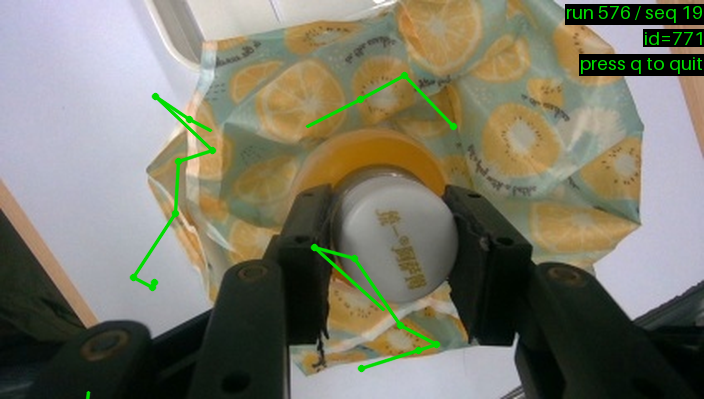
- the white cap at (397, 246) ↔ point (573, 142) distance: 17.5 cm
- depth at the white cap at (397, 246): 8.9 cm
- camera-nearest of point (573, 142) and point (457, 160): point (573, 142)
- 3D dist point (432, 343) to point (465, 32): 18.7 cm
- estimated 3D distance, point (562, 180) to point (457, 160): 6.9 cm
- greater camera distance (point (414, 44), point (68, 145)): point (68, 145)
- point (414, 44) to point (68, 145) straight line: 23.8 cm
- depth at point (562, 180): 21.1 cm
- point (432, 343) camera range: 22.3 cm
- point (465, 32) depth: 20.7 cm
